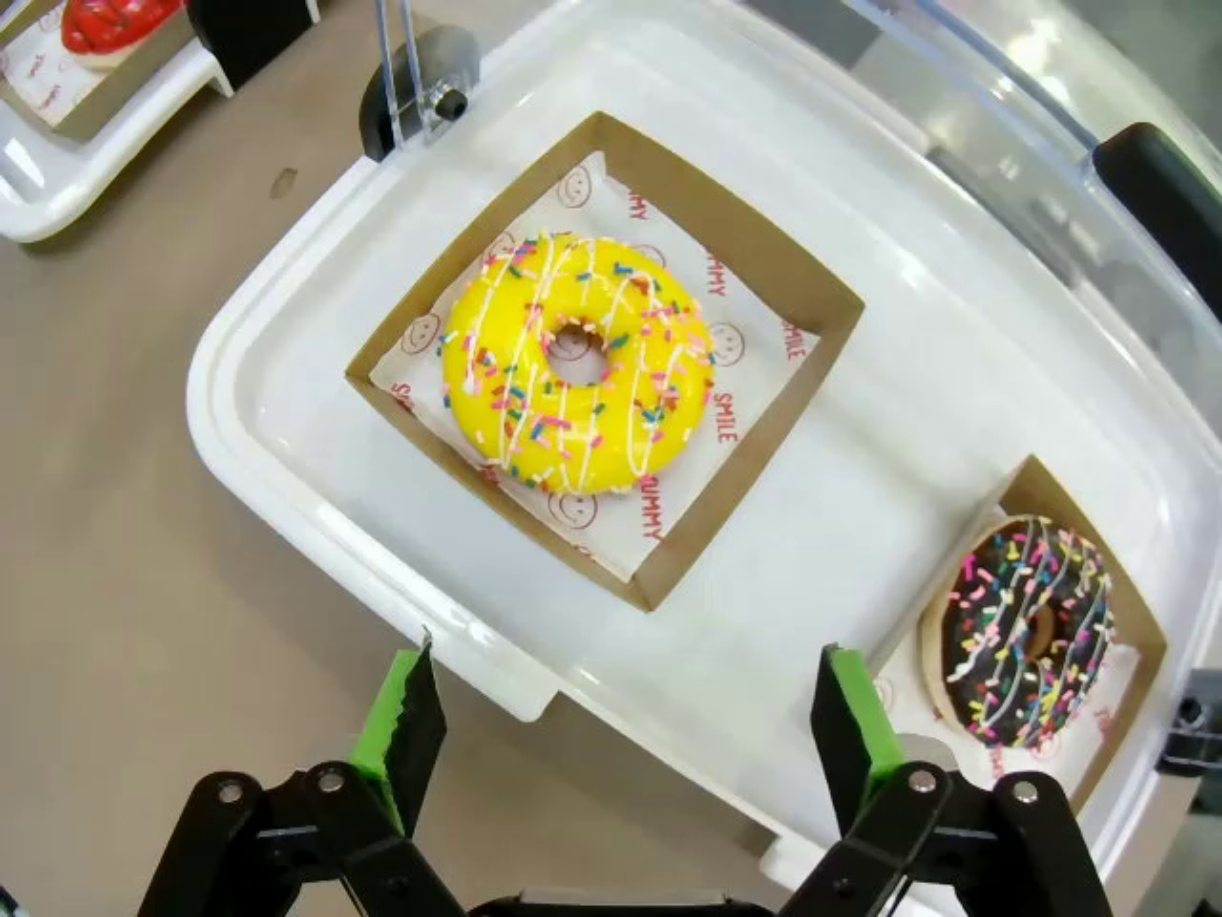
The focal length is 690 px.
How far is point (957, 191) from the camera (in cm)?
27.9
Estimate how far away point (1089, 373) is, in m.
0.29
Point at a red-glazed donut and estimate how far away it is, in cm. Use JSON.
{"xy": [100, 27], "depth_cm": 22.5}
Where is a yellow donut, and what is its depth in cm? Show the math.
Pixel: (566, 438)
Opposite edges: (466, 291), (687, 438)
Size in the image = sqrt((687 - 466)^2 + (438 - 291)^2) = 265 px
Physical size ≈ 8.8 cm
Depth = focal length * physical size / size in the image = 690 * 8.8 / 265 = 22.9 cm
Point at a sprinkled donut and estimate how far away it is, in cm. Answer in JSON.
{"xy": [1016, 640], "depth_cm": 22.3}
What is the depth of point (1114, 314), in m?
0.28
